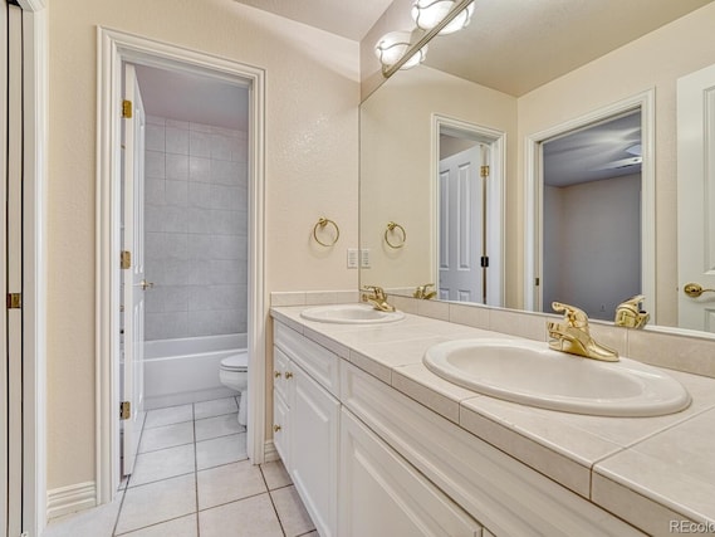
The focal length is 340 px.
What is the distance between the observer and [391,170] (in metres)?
1.83

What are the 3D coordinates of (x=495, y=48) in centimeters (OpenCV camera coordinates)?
(52, -83, 129)

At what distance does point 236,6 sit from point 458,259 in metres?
1.64

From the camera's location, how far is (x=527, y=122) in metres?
1.15

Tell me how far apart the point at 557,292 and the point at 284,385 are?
1.14m

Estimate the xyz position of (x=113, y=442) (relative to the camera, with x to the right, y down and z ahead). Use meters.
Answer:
(-1.05, 0.75, 1.42)

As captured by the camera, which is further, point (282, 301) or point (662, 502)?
point (282, 301)

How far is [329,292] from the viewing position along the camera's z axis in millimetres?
1897

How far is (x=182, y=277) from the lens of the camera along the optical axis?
300 centimetres

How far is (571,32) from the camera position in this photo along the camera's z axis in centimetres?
103

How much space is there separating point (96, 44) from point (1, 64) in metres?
0.36

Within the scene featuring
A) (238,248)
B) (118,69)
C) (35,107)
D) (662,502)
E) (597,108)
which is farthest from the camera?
(238,248)

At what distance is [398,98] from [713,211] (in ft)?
4.55

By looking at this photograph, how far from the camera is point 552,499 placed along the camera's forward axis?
0.45m

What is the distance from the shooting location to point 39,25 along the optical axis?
121 centimetres

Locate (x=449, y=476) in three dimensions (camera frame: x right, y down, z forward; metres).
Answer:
(0.16, 0.37, 0.61)

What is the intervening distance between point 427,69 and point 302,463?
5.85 feet

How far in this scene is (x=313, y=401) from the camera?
1188mm

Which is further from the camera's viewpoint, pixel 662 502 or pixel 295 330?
pixel 295 330

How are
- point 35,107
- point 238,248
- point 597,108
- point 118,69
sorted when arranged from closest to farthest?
point 597,108 < point 35,107 < point 118,69 < point 238,248

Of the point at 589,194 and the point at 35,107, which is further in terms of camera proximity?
the point at 35,107

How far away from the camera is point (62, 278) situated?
1.33 metres

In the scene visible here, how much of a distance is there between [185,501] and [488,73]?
2.13 m
